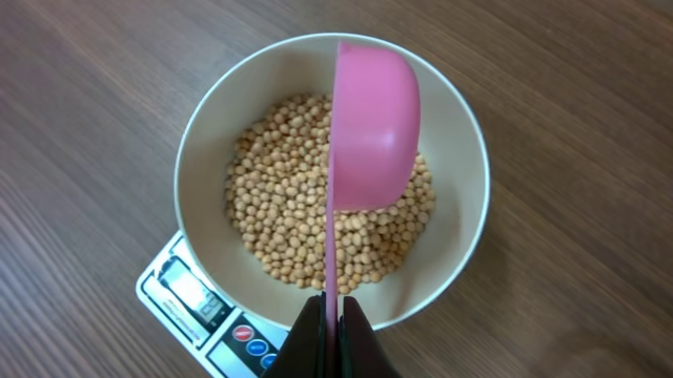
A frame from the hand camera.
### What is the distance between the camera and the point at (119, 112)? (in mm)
313

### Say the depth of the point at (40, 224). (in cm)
29

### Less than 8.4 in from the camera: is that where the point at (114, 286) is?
No.

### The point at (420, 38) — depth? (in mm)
318

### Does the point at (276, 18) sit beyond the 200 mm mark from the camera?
Yes.

